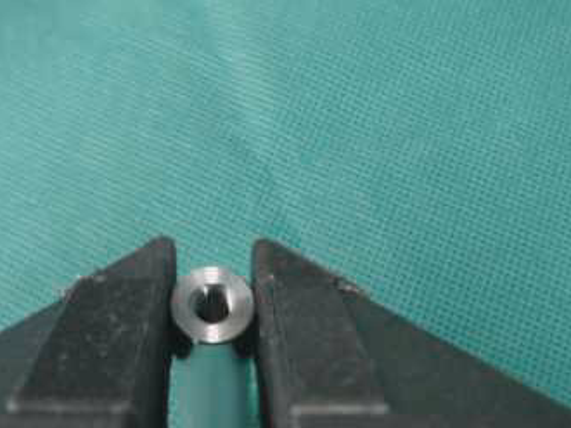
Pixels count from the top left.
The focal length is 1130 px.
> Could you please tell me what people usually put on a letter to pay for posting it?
A postage stamp
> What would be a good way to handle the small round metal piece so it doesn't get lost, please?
Hold it steadily by its outer sides
> Which has the larger distance to the camera, the point @ (213,307) or the spot at (194,49)?
The spot at (194,49)
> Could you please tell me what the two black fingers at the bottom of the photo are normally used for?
Gripping and holding objects
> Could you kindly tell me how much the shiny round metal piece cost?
I'm sorry, but I can't tell its price from the photo.
> Is the spot at (485,397) at a shallower depth than the spot at (248,168)?
Yes
